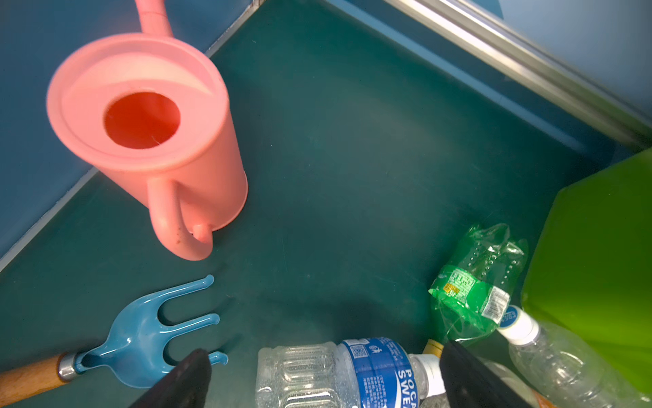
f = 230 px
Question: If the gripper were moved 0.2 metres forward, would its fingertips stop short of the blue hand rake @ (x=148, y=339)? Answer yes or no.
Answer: No.

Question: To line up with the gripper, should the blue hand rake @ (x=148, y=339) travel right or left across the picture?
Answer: Right.

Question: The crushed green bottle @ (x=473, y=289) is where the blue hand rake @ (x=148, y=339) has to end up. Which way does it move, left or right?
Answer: Right.

